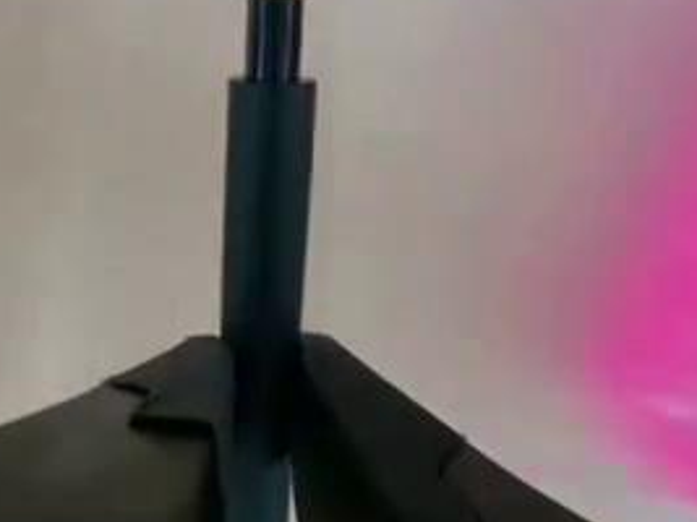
Compare the depth of the thin black pen at (262, 170) and the surface at (366, 272); which is closer to the camera? Use a full sentence. -> In the comparison between the thin black pen at (262, 170) and the surface at (366, 272), the closer to the camera is the thin black pen at (262, 170).
Quick one: depth of the surface at (601, 324)? Roughly is fine. Use a full sentence. -> The surface at (601, 324) sits 18 centimeters from the camera.
In terms of distance from the camera, does the surface at (113, 155) exceed the surface at (272, 264)? -> Yes.
i need the depth for the surface at (90, 340)
Roughly is fine. Use a full sentence. -> The camera sees the surface at (90, 340) at a depth of 16 centimeters.
